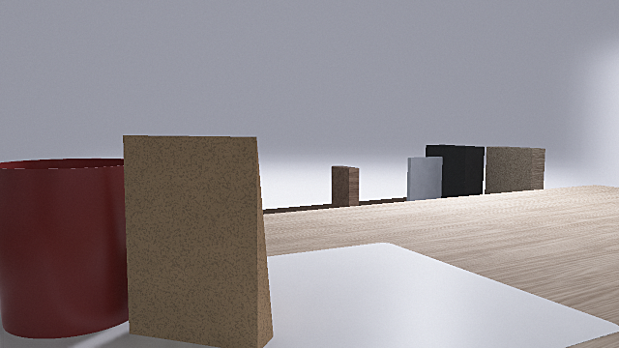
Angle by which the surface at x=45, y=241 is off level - 89 degrees
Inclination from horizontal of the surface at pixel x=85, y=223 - 89 degrees
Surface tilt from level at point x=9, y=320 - 85 degrees
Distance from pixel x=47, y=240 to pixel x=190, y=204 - 0.12 m
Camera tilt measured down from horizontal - 6 degrees
